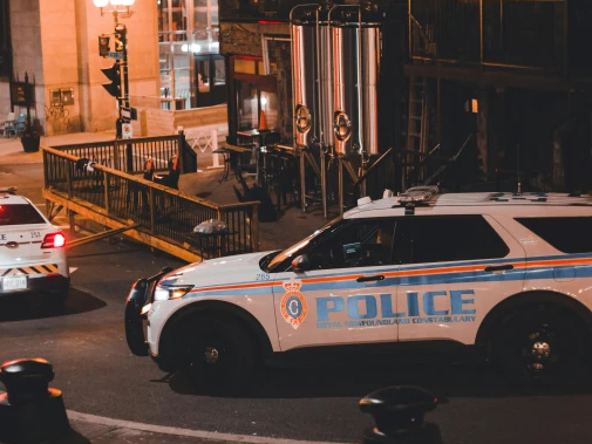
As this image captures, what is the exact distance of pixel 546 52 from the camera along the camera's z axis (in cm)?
1917

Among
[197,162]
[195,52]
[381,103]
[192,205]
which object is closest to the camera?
[192,205]

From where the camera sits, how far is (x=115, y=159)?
1004 inches

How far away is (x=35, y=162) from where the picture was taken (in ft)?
125

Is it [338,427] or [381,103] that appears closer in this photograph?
[338,427]

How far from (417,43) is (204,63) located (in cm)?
2868

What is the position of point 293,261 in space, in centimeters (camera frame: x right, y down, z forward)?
(-2, 38, 1169)

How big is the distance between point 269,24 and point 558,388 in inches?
708

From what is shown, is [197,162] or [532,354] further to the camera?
[197,162]

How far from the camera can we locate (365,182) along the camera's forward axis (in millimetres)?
23786

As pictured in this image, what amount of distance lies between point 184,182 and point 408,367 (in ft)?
57.2

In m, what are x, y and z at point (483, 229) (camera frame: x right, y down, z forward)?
(1.75, 0.07, 11.56)

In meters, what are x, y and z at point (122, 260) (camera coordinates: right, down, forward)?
(-2.90, 0.65, 20.70)

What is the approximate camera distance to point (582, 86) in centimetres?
1726

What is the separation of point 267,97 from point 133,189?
9.31 metres

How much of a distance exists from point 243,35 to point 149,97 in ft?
39.2

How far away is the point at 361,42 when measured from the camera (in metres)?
21.7

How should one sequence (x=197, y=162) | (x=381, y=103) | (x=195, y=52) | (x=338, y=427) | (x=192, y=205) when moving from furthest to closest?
(x=195, y=52)
(x=197, y=162)
(x=381, y=103)
(x=192, y=205)
(x=338, y=427)

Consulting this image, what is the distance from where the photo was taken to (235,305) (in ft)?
38.7

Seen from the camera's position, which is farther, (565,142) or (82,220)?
(82,220)

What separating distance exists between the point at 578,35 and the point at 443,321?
733 cm

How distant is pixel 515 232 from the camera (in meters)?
11.5

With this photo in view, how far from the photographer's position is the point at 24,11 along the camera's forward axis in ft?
146
